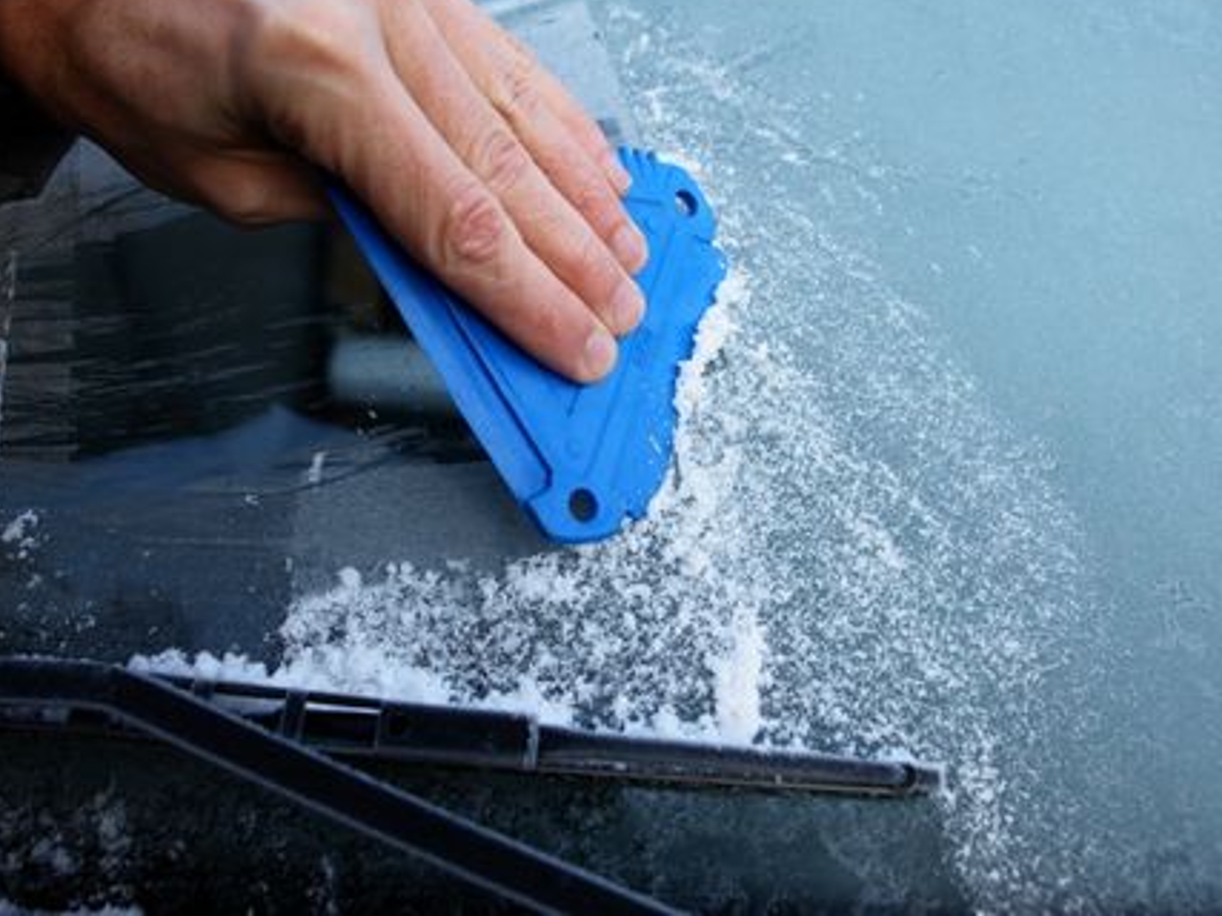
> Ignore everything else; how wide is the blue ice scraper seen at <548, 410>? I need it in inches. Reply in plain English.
Roughly 4.1in.
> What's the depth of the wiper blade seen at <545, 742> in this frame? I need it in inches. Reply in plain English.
Its depth is about 15.9in.
